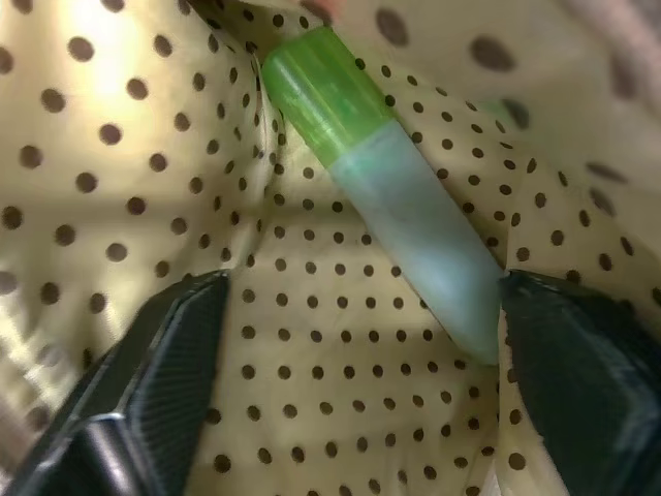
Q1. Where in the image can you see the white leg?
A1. Not in the image.

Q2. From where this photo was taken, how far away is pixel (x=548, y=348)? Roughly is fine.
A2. 80 mm.

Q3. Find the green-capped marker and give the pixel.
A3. (x=381, y=187)

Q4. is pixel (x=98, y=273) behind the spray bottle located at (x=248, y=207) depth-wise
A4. Spray bottle not visible.

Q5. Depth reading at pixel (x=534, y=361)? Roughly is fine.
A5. 86 mm.

